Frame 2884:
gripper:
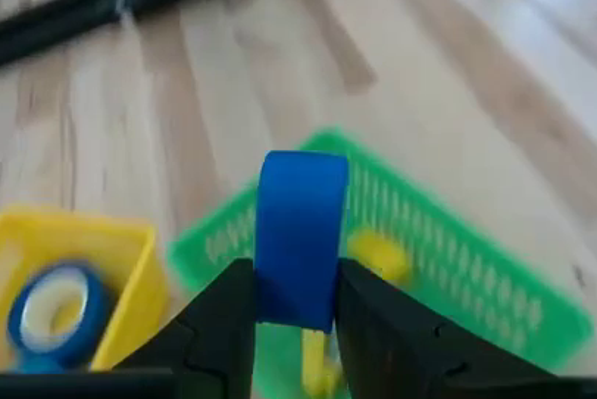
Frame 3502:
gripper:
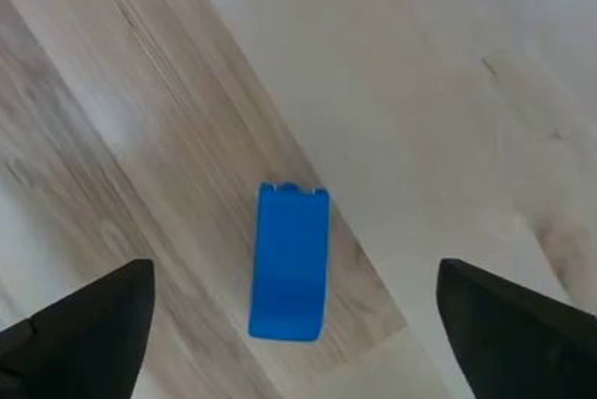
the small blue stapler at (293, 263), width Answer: 0.02 metres
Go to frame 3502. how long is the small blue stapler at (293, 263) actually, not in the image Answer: 0.04 metres
